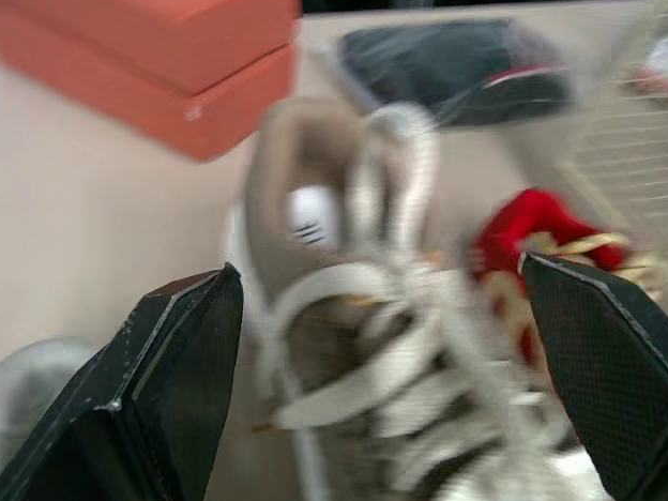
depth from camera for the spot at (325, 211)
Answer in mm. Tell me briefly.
Roughly 155mm from the viewpoint.

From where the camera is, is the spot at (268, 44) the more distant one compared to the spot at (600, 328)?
yep

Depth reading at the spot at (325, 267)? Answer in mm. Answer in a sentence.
The camera is 117mm from the spot at (325, 267).

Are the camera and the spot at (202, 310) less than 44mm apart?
nope

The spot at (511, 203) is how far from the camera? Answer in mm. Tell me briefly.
223mm, roughly.

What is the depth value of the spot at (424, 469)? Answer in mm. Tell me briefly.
Close to 108mm.

